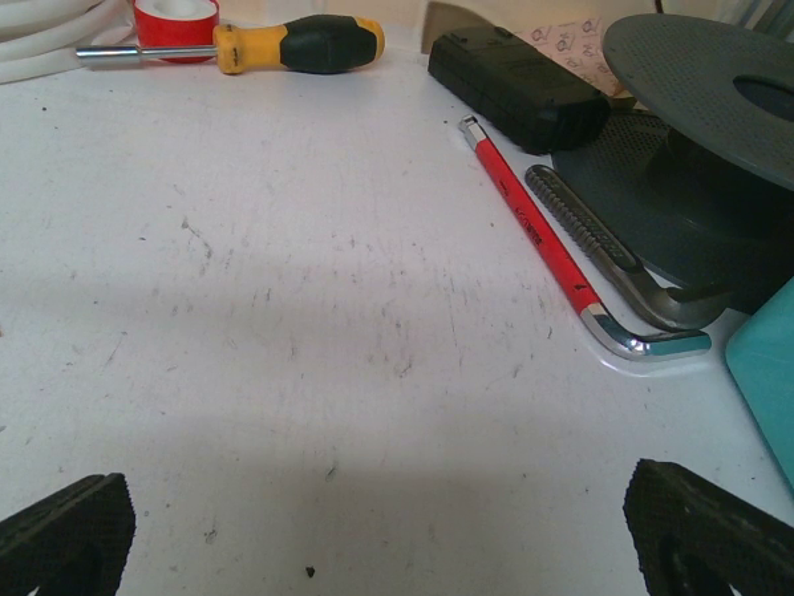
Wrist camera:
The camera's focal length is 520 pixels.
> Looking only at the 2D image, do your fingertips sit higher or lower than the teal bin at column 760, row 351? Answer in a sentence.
In the 2D image, the fingertips appear lower than the teal bin at column 760, row 351.
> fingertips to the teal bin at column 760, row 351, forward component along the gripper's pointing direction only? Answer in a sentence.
The axial distance from the jaws to the teal bin is 0.114 metres.
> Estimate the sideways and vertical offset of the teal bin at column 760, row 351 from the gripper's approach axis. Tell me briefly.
Shift 0.160 metres right and 0.035 metres down.
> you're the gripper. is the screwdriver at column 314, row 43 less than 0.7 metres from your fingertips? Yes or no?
yes
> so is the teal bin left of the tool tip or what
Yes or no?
no
